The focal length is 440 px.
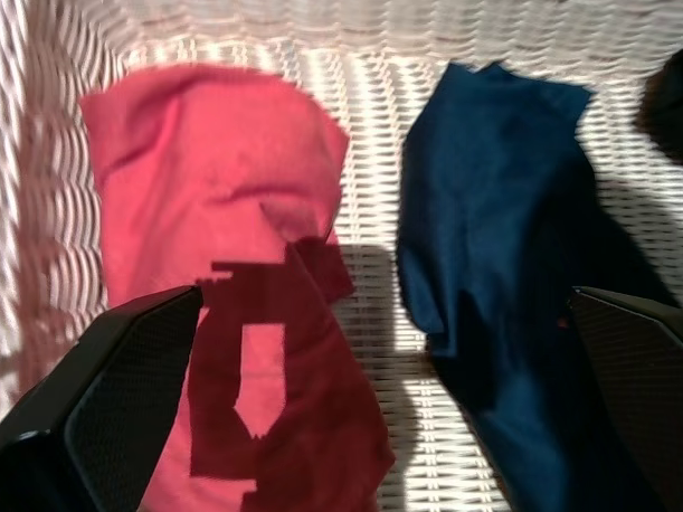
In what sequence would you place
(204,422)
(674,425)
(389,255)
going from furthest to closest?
(389,255) > (204,422) > (674,425)

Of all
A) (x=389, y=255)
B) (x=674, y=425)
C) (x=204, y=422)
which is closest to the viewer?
(x=674, y=425)

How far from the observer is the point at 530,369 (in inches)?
7.31

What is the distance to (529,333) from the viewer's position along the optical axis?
0.187m

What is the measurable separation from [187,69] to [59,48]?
5.6 centimetres

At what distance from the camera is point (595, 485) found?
7.00 inches

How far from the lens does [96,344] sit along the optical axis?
0.249 feet

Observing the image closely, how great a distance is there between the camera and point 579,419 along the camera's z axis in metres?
0.182

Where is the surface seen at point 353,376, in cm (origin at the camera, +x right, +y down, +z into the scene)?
(0.5, 5.1, 18.4)

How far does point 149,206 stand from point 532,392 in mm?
175

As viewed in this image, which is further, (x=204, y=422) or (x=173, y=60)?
(x=173, y=60)

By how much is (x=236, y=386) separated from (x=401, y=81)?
18.1 centimetres

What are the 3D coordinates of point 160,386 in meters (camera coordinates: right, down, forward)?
(-0.037, 0.027, 0.089)

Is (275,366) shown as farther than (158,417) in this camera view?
Yes

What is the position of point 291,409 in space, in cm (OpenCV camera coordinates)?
(-1.9, 5.8, 16.5)

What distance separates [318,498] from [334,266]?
0.097 metres

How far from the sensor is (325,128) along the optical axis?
20.4 cm

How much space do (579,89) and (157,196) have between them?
0.209 metres

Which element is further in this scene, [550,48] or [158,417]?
[550,48]

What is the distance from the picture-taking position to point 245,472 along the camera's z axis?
0.524 feet

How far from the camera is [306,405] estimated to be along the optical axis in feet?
0.551

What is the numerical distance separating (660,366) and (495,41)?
21.1 cm

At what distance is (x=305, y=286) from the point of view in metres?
0.174
